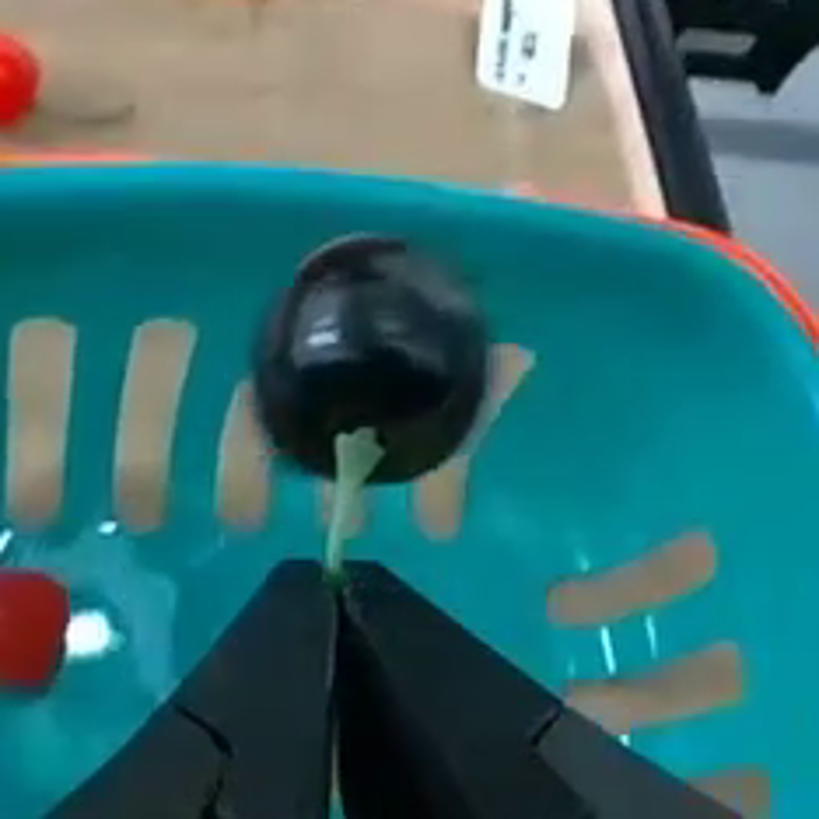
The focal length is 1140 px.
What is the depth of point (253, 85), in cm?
35.5
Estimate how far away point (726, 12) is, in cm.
61.2
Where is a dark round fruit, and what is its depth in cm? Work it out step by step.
Pixel: (369, 341)
Endpoints: (284, 453), (460, 277)
Span in pixels = sqrt((460 - 284)^2 + (453 - 277)^2) = 249 px
True span ≈ 2.4 cm
Depth = focal length * true span / span in pixels = 1140 * 2.4 / 249 = 11.0 cm
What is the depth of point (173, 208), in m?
0.212
